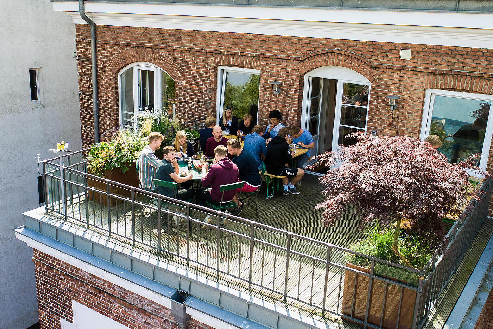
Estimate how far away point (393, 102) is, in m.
8.852
